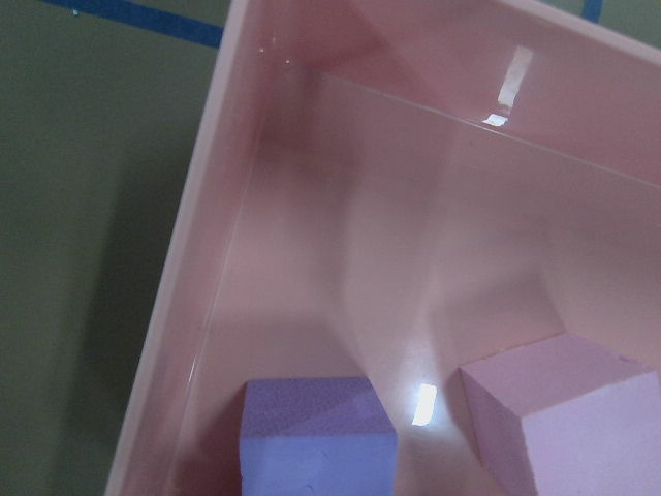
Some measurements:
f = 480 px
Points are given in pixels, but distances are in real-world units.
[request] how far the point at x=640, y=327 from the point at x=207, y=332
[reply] 23 cm
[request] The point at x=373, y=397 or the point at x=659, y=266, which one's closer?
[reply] the point at x=373, y=397
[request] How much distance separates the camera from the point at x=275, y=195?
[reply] 23 cm
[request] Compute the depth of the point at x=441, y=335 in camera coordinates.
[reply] 25 cm
